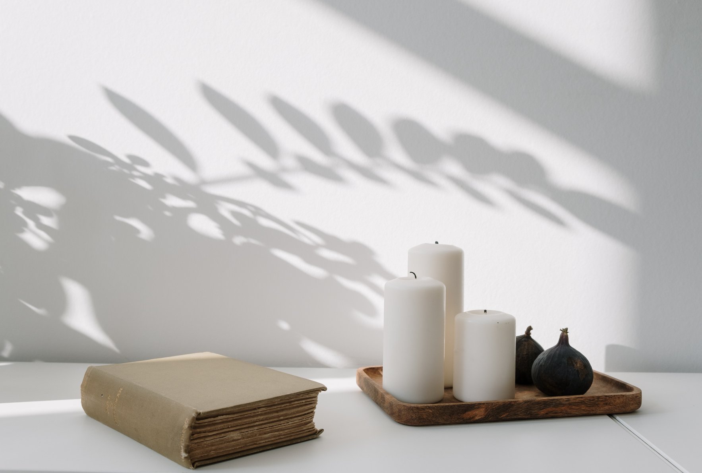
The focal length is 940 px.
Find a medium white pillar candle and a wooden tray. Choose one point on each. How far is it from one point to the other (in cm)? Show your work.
Medium white pillar candle: at (453, 282), depth ≈ 100.6 cm
Wooden tray: at (505, 408), depth ≈ 93.2 cm
Gap across the image ≈ 12.8 cm
Depth gap = 100.6 − 93.2 = 7.4 cm
Total distance = √(gap across the image² + depth gap²) = √(12.8² + 7.4²) = 14.8 cm
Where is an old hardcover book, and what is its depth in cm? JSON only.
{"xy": [201, 406], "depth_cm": 81.7}
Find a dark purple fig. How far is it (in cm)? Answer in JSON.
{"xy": [562, 369], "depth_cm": 95.9}
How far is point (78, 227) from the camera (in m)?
1.155
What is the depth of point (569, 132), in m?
1.125
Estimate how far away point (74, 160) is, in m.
1.149
